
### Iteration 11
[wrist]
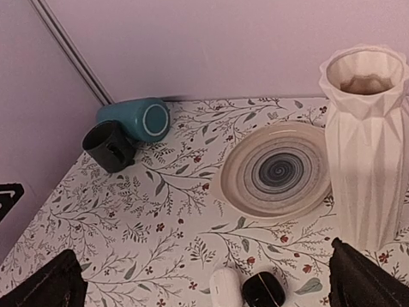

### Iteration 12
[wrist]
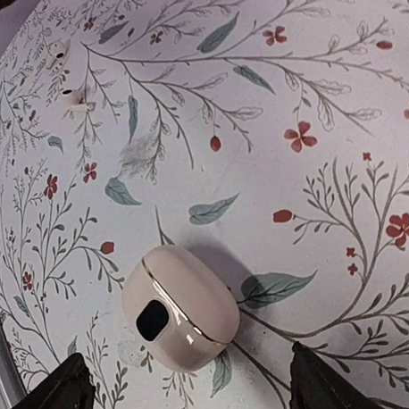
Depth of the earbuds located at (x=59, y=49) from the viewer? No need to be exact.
~26 cm

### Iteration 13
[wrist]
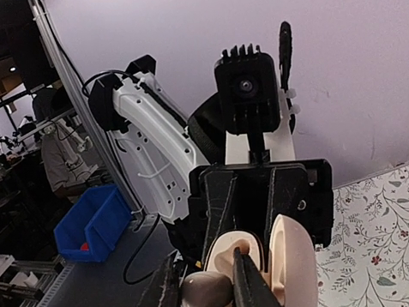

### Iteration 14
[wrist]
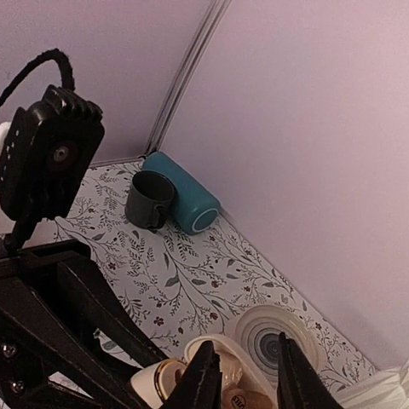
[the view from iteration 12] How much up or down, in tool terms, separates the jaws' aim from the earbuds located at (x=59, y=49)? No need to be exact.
up by 13 cm
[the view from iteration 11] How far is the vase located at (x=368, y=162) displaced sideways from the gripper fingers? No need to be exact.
right by 12 cm
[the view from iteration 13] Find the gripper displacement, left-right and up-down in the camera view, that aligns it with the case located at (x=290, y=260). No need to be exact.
right by 3 cm and up by 1 cm
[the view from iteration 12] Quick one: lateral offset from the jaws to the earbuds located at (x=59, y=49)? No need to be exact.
left by 13 cm
